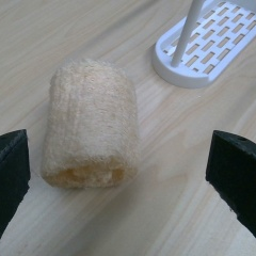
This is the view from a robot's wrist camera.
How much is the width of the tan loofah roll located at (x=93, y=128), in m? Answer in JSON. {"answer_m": 0.057}
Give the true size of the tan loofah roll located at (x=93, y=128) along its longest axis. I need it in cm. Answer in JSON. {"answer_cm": 8.5}
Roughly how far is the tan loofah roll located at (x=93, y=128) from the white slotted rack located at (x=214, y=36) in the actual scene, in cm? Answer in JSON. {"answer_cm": 20.3}
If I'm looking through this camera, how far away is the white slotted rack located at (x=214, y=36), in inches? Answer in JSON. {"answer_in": 9.9}
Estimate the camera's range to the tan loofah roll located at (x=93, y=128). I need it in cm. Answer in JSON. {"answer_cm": 12.9}
